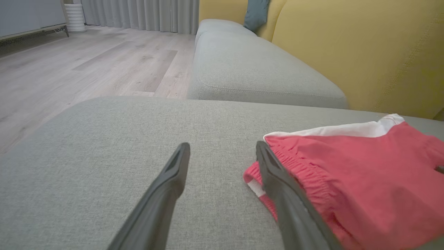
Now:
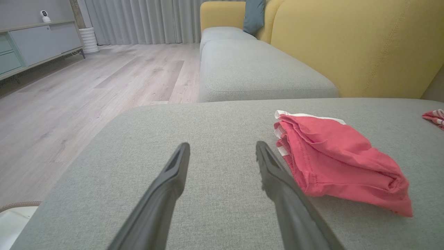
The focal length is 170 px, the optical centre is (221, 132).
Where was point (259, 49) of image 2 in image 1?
[260, 46]
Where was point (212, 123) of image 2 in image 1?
[199, 132]
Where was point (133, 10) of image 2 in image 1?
out of view
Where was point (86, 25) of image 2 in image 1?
[73, 1]
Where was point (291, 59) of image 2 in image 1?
[296, 60]
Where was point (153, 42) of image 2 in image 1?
[146, 28]
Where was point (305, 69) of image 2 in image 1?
[313, 73]
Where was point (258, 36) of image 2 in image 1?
[258, 33]
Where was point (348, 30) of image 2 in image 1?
[366, 33]
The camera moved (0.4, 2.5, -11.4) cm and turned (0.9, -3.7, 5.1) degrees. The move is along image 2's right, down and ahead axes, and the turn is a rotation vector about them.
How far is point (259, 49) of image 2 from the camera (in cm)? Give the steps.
In image 1: (260, 46)
Lens distortion: small
Corrected for the turn = (260, 46) rotated by (-0.9, 3.7, -5.1) degrees = (264, 44)
Parallax in x = 264 - 259 = 5 px, too small to triangulate
Depth by eye ~ 109.0 cm
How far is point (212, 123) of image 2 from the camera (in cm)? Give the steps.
In image 1: (199, 132)
Lens distortion: small
Corrected for the turn = (199, 132) rotated by (-0.9, 3.7, -5.1) degrees = (210, 136)
Parallax in y = 136 - 123 = 13 px
Pixels from centre = 136 - 132 = 4 px
Depth = (focal length * move down - pixels from centre * move ahead) / parallax = (170 * 2.5 - 4 * (-11.4)) / 13 = (425 - (-45.6)) / 13 = 470.6 / 13 = 36.2 cm
